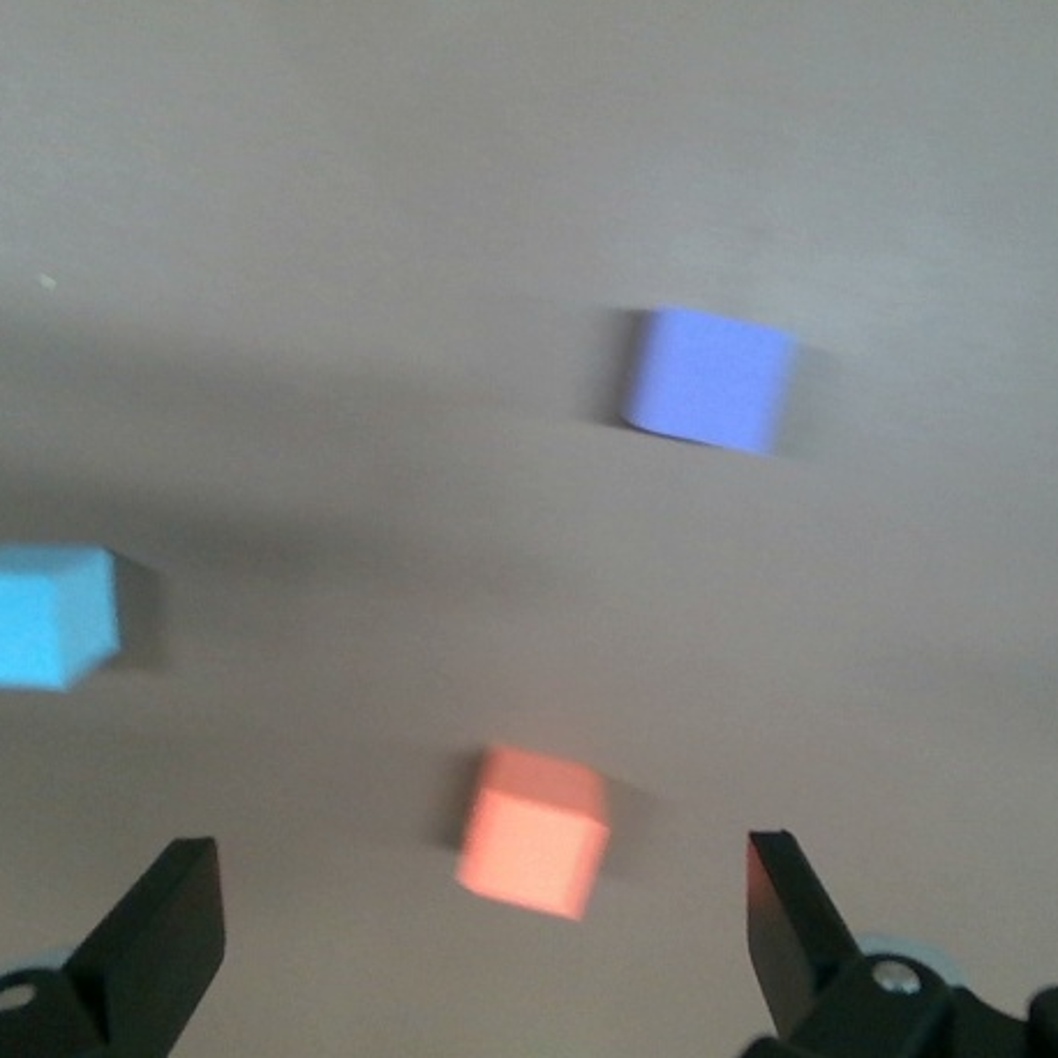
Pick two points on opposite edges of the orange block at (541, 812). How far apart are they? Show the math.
Real span ≈ 8.4 cm
Opposite edges: (518, 905), (556, 757)
Apparent span = √((556 - 518)² + (905 - 757)²) = 153 px
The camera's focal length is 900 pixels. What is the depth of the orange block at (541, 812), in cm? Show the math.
Depth = focal length · real span / apparent span = 900 · 8.4 / 153 = 49.4 cm
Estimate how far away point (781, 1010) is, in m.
0.129
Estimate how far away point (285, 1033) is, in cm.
58.0
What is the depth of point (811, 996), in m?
0.114
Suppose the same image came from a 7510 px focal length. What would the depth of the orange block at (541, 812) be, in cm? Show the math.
Depth = focal length · real span / apparent span = 7510 · 8.4 / 153 = 412.3 cm
